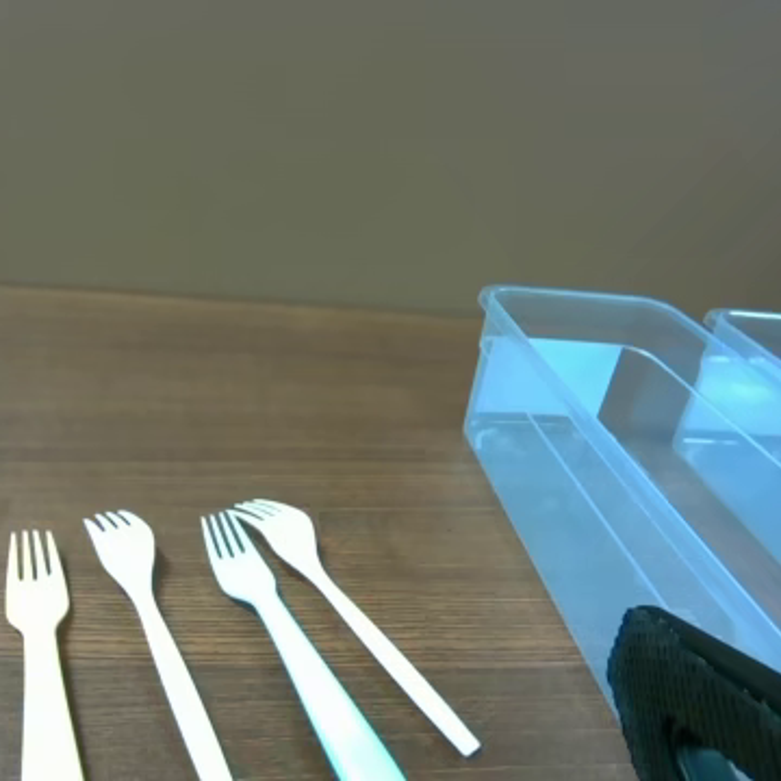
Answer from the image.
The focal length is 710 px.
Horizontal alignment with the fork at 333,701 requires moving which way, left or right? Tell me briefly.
Right!
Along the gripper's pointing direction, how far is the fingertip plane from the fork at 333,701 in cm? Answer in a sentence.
It's 12.6 centimetres.
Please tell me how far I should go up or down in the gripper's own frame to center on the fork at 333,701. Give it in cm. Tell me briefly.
Should be 16.0 centimetres down.
